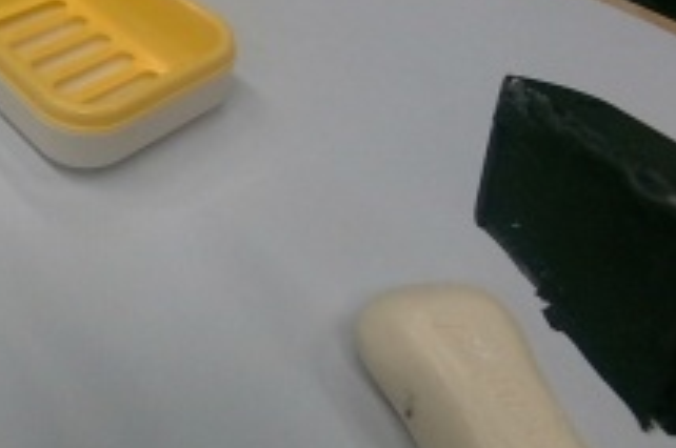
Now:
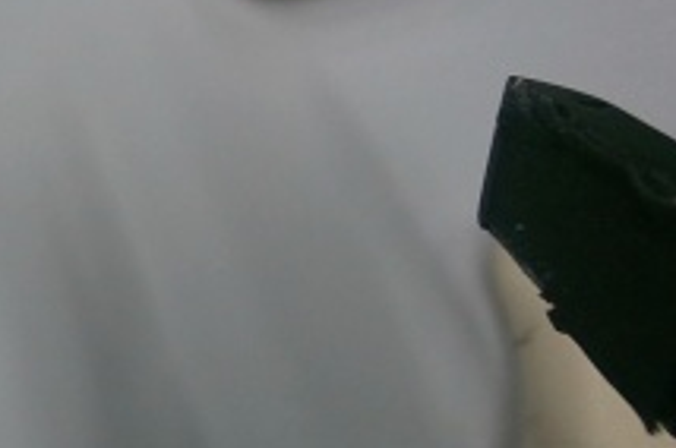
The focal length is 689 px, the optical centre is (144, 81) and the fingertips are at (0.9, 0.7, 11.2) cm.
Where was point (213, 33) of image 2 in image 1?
[53, 218]
